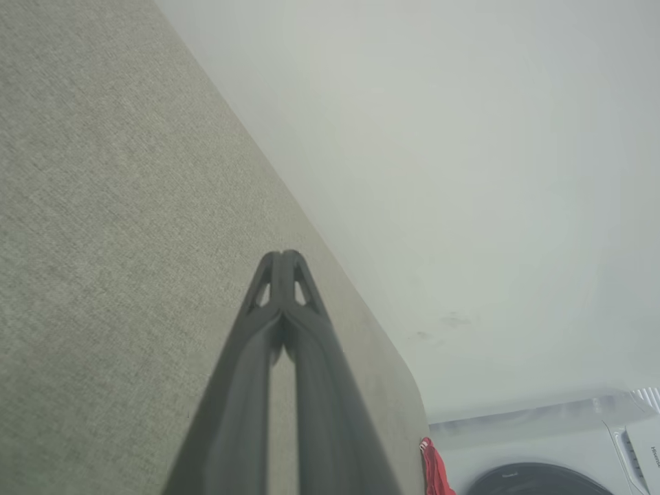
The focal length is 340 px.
Of pixel (x=362, y=80) and pixel (x=162, y=104), the camera is farther from pixel (x=362, y=80).
Pixel (x=634, y=31) has a depth from the camera of 0.518 m.
Pixel (x=540, y=327) sits 0.942 m from the camera.
As for pixel (x=221, y=55) and pixel (x=58, y=161), the farther away is pixel (x=221, y=55).
Pixel (x=53, y=216) appears at a camera distance of 0.150 m.
